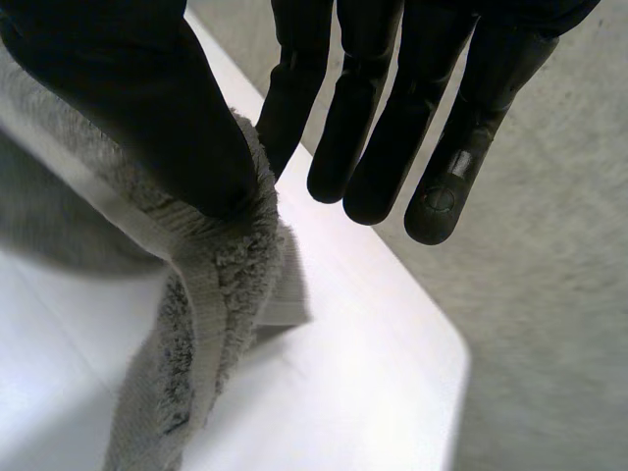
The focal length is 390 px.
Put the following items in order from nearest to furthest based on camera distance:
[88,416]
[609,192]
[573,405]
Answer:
1. [88,416]
2. [609,192]
3. [573,405]

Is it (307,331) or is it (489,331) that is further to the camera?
(489,331)

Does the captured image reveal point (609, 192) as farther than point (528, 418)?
No

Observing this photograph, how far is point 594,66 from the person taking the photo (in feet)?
1.717

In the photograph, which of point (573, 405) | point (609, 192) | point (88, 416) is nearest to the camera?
point (88, 416)

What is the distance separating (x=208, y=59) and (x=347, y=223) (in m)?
0.398

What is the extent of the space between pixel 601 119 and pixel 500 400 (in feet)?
1.695

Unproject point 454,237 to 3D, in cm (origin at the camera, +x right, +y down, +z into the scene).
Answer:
(25.3, 1.0, 67.8)

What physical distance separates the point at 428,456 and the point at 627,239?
0.427m

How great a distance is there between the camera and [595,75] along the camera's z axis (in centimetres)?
52.6

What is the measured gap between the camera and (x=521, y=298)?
65.6cm

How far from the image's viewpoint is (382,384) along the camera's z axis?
19.24 inches

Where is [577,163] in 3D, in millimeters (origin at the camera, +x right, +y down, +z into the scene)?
(393, -102, 564)

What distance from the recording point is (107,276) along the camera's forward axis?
33.7 centimetres

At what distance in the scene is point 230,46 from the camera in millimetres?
772

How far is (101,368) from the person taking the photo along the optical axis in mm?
290

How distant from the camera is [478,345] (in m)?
0.716

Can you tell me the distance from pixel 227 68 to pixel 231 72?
10 millimetres

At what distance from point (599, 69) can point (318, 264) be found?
468mm

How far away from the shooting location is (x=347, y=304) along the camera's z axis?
1.778 ft

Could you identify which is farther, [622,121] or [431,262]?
[431,262]

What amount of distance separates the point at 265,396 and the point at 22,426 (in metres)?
0.191

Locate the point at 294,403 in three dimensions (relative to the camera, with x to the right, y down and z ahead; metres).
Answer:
(-0.016, 0.171, 0.385)
